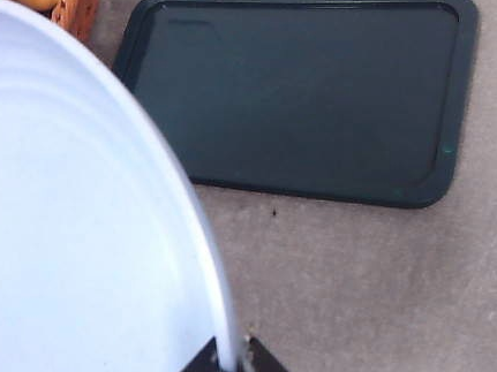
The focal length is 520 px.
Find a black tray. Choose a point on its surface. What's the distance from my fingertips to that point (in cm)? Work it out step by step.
Where the fingertips would meet: at (232, 350), depth ≈ 13.4 cm
Black tray: at (324, 96), depth ≈ 37.1 cm
Ahead = object depth − fingertip depth = 37.1 − 13.4 = 23.7 cm
Right of the fingertips ≈ 6.5 cm
Down from the fingertips ≈ -13.6 cm
Straight-line distance = √(ahead² + right² + down²) = √(23.7² + 6.5² + (-13.6)²) = 28.1 cm
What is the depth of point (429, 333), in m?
0.30
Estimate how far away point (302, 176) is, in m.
0.35
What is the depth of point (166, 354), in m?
0.15
